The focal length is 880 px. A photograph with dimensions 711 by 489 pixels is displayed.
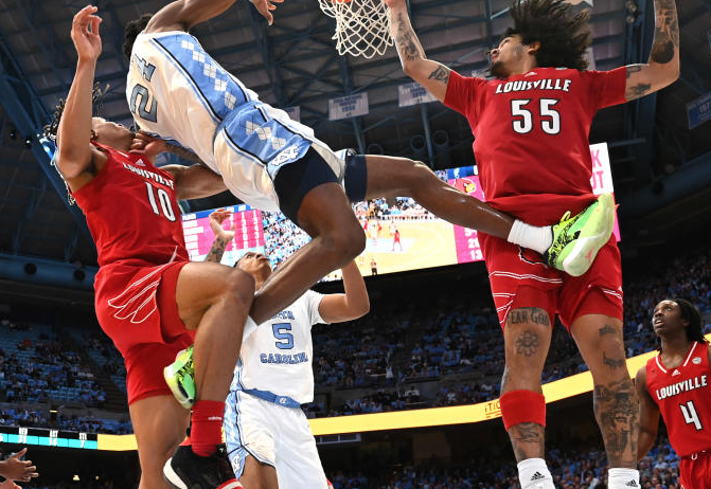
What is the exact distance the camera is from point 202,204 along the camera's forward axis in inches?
1116

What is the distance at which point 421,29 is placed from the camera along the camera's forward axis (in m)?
23.3

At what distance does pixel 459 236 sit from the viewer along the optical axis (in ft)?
77.9

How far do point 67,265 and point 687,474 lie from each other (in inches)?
1074

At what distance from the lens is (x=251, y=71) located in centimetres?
2434

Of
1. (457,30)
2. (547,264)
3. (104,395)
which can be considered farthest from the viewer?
(104,395)

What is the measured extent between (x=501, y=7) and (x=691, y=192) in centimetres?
832

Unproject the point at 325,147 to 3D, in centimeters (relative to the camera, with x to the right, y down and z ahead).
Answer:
(-13, -44, 397)

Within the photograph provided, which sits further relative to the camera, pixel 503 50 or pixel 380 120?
pixel 380 120

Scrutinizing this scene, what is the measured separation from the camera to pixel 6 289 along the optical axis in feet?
105

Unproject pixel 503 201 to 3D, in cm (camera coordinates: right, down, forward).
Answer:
(75, -22, 445)

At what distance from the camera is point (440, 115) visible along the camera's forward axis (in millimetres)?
26144

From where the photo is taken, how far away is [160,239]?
4.45 m

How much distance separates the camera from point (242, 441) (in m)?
5.70

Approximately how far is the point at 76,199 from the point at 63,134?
0.45m

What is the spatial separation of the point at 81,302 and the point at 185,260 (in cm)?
2999

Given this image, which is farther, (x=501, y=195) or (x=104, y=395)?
(x=104, y=395)

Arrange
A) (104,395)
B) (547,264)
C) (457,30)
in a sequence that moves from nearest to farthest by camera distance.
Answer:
(547,264)
(457,30)
(104,395)

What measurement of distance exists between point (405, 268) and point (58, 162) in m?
19.6

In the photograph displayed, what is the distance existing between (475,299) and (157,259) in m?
28.4

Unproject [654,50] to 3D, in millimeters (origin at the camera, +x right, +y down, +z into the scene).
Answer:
(1626, -1058, 4778)

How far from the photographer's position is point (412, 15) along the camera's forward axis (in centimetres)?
2290

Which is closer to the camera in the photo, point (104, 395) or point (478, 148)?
point (478, 148)
